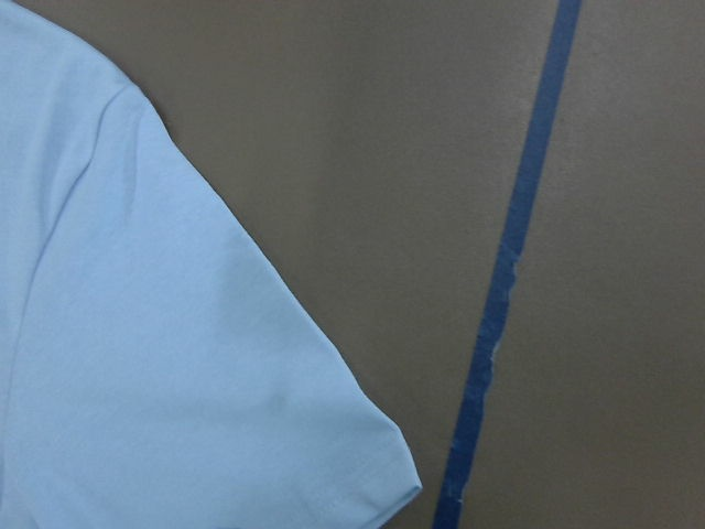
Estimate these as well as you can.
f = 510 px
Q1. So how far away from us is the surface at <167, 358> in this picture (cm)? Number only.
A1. 23.3

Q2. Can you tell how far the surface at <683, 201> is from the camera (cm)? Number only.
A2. 21.9

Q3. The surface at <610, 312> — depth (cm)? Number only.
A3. 21.5

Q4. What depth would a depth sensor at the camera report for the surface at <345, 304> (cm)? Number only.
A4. 22.8

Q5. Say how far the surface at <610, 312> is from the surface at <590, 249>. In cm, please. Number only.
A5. 2.8

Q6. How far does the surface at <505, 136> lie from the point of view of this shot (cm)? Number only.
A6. 23.4

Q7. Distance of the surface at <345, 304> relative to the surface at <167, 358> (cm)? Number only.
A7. 8.5

